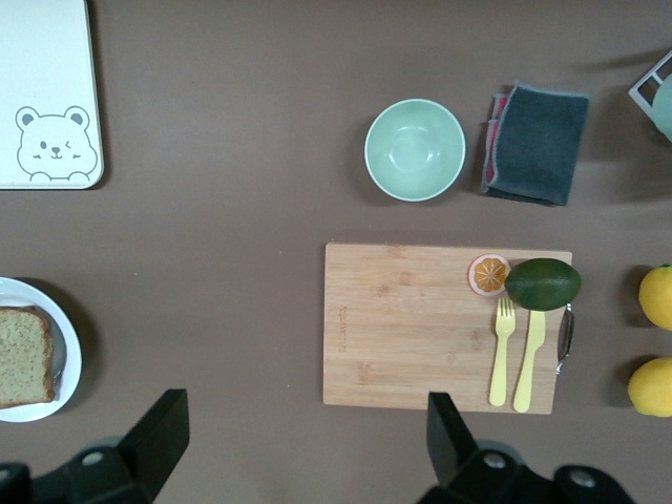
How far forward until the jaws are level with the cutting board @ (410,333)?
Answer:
~39.6 cm.
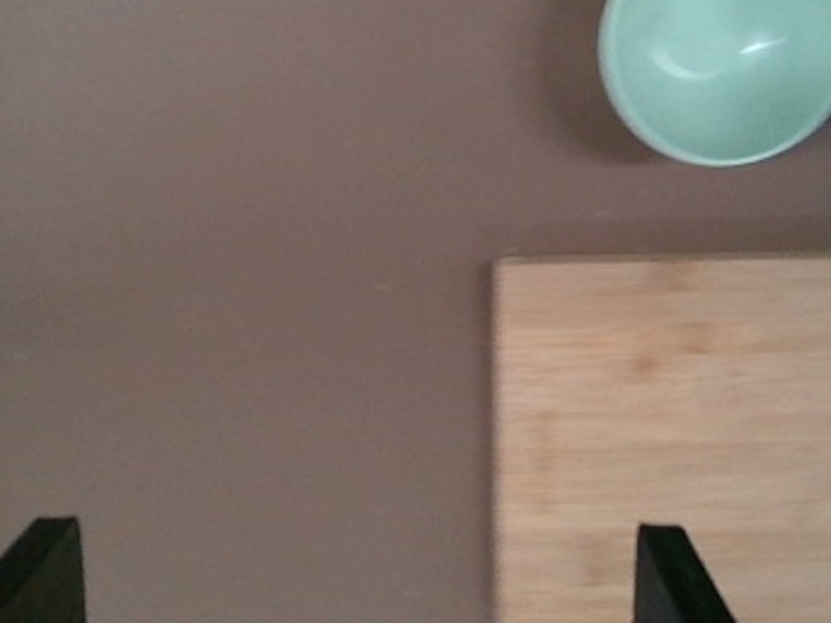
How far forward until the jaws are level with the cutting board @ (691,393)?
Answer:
~35.9 cm.
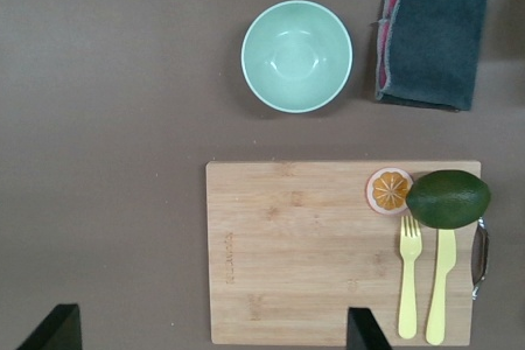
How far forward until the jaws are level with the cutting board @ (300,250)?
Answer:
~38.8 cm.
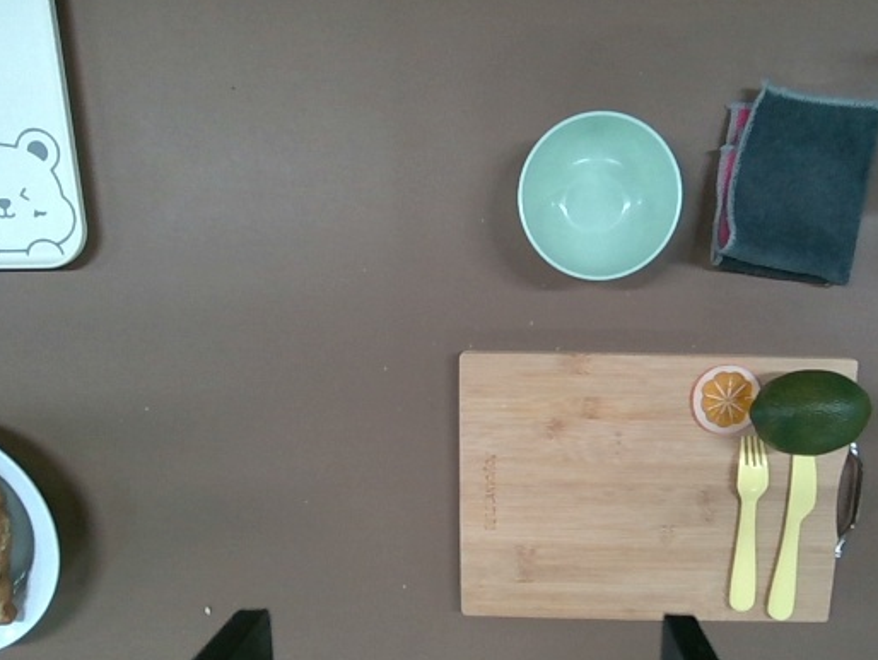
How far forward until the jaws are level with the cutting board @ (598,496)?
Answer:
~40.0 cm.
